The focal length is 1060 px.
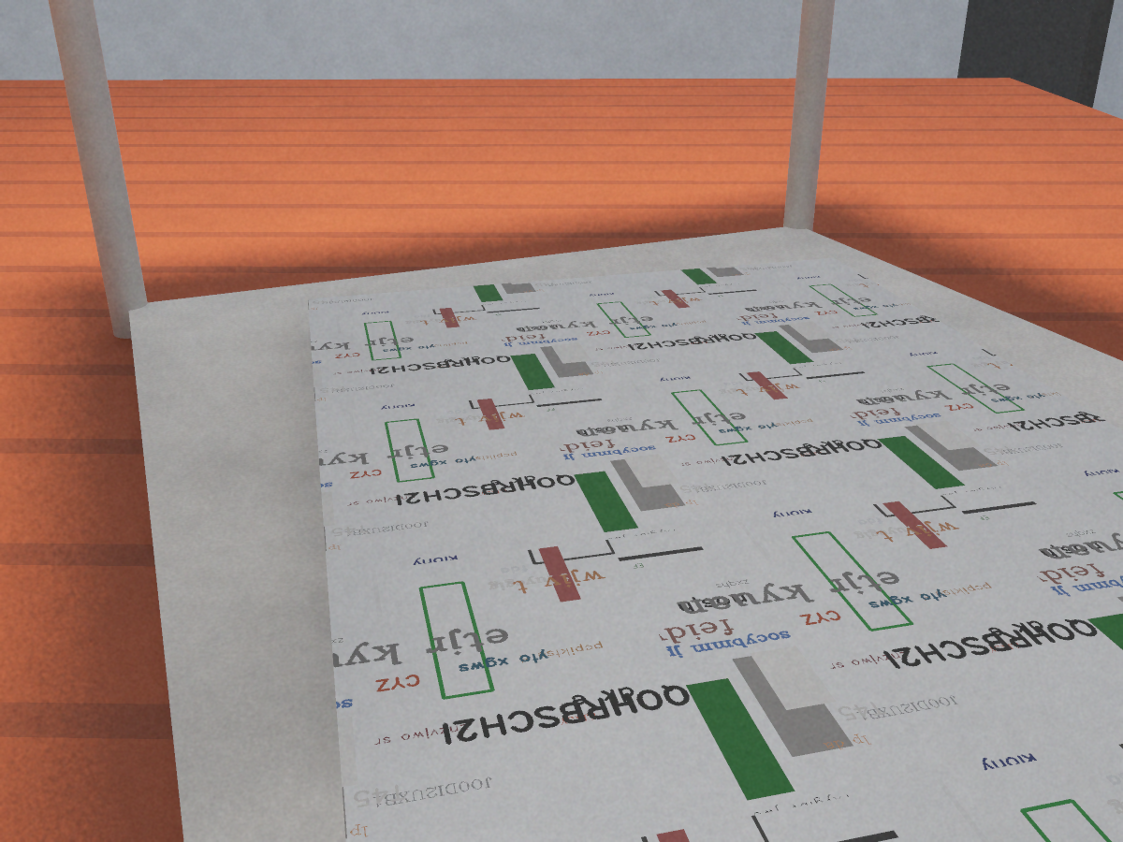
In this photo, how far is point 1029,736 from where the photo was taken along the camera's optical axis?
140 millimetres

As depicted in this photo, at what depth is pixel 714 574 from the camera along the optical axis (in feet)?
0.57

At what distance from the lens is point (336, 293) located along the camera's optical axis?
34.1 centimetres

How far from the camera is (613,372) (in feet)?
0.83

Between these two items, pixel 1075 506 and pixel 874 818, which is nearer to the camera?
pixel 874 818

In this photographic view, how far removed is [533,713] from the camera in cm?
14.4

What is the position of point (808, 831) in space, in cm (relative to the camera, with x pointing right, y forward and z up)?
(2.9, 12.5, -4.9)

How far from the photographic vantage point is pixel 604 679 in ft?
0.49

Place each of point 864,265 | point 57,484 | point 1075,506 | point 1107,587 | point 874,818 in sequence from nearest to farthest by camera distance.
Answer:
1. point 874,818
2. point 1107,587
3. point 1075,506
4. point 57,484
5. point 864,265

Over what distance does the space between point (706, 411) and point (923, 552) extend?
0.07 m

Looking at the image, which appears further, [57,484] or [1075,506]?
[57,484]

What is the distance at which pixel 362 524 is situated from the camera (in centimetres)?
19.0

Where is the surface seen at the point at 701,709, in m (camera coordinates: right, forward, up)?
(0.019, 0.145, -0.040)

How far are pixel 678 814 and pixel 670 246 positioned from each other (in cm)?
28.5

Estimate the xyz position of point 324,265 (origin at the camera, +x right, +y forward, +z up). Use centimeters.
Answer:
(-9.1, 40.5, 6.0)

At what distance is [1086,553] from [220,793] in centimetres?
14.3

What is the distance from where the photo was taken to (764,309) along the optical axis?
0.970ft

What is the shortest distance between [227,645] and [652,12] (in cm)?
299.0

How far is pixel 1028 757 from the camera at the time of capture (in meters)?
0.14

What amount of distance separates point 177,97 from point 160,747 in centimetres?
74.1

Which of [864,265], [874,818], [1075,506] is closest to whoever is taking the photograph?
[874,818]

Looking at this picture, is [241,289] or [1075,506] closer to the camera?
[1075,506]

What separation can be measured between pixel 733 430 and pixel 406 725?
0.11m
